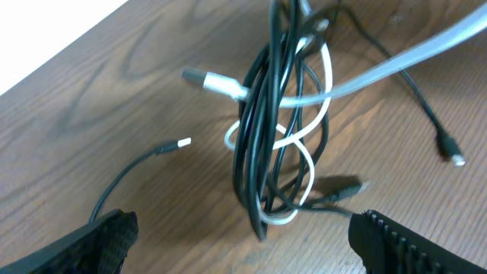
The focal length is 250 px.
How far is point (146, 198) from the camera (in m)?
0.233
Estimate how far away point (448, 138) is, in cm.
23.0
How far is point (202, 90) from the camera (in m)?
0.275
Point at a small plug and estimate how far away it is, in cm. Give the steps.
Pixel: (450, 151)
Opposite edges: (441, 154), (457, 144)
Span in the image = √((457 - 441)² + (154 - 144)²) = 19 px
Real span ≈ 1.6 cm
Distance = focal length × real span / span in the image = 250 × 1.6 / 19 = 21.1 cm
